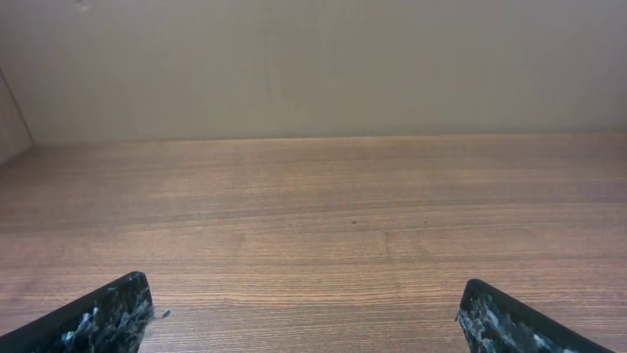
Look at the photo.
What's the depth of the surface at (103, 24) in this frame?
535 mm
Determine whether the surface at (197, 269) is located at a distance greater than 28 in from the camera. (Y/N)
N
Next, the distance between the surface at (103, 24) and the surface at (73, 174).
253 mm
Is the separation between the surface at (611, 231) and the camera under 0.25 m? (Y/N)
N
